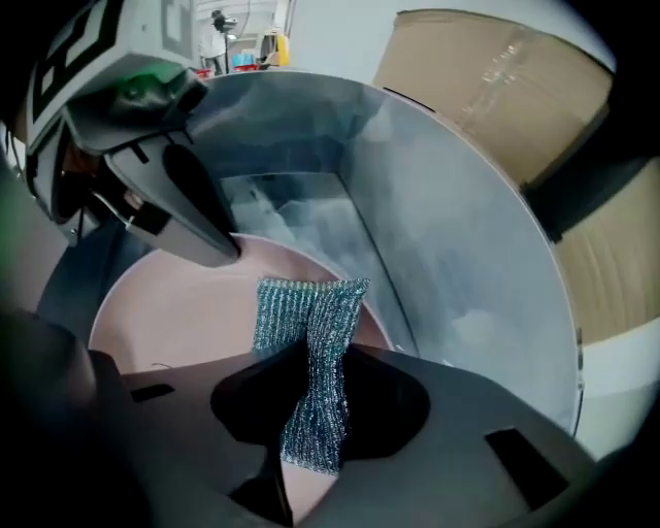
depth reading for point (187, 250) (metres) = 0.077
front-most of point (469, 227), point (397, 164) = point (469, 227)
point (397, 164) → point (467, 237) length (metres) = 0.079
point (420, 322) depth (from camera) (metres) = 0.117
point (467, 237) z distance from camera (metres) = 0.072
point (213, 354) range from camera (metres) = 0.101
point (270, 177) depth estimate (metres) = 0.183
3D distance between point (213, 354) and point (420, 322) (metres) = 0.175
